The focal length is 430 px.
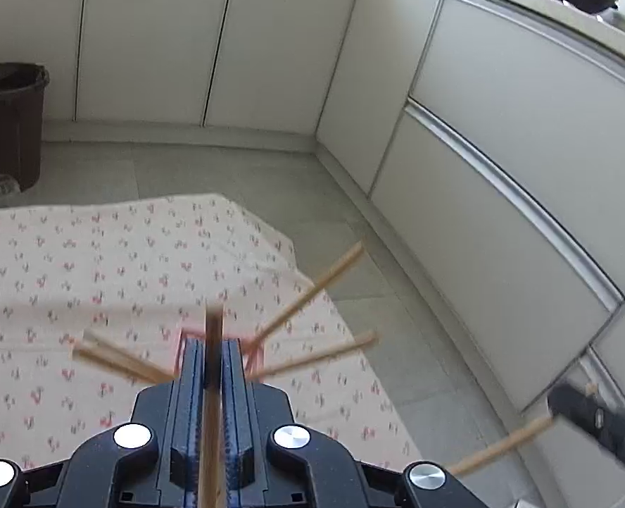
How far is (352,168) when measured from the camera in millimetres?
1335

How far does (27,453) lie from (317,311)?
0.390 meters

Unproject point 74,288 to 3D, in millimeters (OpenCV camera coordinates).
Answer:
(-276, 42, 452)

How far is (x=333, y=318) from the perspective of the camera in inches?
22.69

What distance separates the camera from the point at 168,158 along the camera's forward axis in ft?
4.139

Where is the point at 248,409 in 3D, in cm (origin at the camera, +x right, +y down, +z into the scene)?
(-1.3, 3.3, 8.8)

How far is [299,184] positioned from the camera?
138.6 cm

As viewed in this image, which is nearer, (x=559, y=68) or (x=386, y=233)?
(x=559, y=68)

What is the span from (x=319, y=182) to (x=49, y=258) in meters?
1.063

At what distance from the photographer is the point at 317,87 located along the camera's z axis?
1.386m

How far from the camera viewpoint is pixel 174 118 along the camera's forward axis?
1261mm

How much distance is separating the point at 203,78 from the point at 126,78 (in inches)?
9.23

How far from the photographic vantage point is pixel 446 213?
0.996 metres

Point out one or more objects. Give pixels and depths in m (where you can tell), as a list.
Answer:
- brown waste bin [1,121]: 0.761 m
- wooden chopstick [212,420]
- pink lattice basket [254,350]

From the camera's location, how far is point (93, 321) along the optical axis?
1.423 ft

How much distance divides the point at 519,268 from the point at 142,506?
880 mm

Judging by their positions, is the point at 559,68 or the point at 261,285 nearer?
the point at 261,285

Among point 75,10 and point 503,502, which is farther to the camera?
point 75,10
